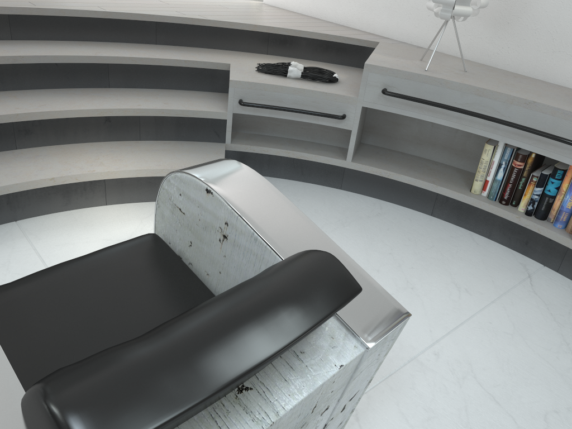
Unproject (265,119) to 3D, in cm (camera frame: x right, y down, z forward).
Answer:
(-12, -45, 281)

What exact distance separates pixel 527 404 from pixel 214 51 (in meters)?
2.47

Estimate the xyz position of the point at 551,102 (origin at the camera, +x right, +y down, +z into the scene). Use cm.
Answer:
(115, -42, 214)

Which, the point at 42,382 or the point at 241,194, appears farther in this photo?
the point at 241,194

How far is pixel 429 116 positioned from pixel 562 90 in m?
0.65

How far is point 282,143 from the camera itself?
2.76 m

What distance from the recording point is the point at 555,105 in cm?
209

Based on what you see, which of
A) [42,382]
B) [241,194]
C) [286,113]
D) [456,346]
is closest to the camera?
[42,382]

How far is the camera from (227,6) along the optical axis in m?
3.59

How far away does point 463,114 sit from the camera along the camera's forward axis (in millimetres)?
2314

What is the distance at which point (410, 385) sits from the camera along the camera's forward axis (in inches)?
61.0

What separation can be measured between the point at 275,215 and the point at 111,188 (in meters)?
1.37

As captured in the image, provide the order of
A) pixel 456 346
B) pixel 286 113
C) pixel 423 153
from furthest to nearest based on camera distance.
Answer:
1. pixel 423 153
2. pixel 286 113
3. pixel 456 346

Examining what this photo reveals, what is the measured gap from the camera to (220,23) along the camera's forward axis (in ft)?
9.94

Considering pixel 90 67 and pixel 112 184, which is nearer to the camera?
pixel 112 184

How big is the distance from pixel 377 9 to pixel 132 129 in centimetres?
177

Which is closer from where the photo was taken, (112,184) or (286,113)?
(112,184)

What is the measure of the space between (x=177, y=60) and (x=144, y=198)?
0.87 m

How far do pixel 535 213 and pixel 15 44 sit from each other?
277 centimetres

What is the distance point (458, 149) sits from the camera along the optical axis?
107 inches

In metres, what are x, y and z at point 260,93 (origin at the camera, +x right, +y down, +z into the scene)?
(-0.13, -0.55, 2.55)

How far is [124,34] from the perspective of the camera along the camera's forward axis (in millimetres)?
2939

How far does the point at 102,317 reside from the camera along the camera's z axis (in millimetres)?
1080
